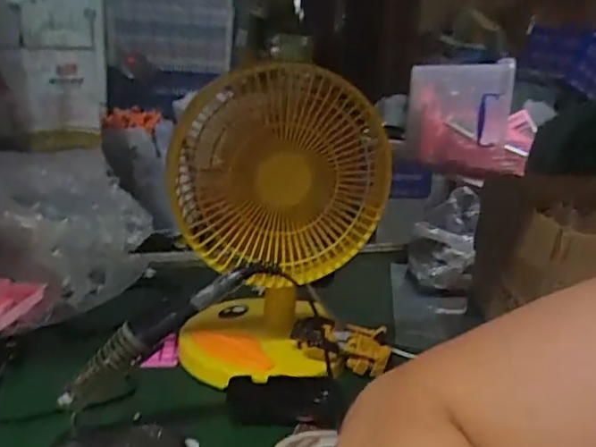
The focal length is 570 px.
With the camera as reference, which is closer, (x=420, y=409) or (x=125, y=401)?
(x=420, y=409)

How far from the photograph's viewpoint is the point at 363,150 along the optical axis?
1.850ft

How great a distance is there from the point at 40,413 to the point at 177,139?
0.984 ft

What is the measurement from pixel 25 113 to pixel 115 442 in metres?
1.38

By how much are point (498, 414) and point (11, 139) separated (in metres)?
1.74

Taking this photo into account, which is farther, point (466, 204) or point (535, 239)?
point (466, 204)

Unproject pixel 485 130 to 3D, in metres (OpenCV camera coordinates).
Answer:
(0.559, -0.275, 1.703)

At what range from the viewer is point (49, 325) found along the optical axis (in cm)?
67.1

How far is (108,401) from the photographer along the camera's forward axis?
0.57 m

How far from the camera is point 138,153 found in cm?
179.4

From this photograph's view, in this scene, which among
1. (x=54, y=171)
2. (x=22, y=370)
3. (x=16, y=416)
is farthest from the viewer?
(x=54, y=171)

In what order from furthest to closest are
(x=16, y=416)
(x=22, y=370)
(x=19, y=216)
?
(x=19, y=216), (x=22, y=370), (x=16, y=416)

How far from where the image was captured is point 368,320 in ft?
3.61

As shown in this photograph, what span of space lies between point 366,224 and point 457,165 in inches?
52.73

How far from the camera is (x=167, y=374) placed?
62.1cm

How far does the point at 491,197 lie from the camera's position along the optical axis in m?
0.82

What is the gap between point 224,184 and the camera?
642mm

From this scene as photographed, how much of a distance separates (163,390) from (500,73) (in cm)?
150.4

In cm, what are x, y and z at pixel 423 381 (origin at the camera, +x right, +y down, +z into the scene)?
(6.1, 7.7, 27.8)

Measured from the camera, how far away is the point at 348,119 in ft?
1.83

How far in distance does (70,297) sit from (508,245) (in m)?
0.66

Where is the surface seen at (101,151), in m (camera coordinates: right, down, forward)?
(-0.586, -0.215, 1.705)

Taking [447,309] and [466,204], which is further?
[466,204]
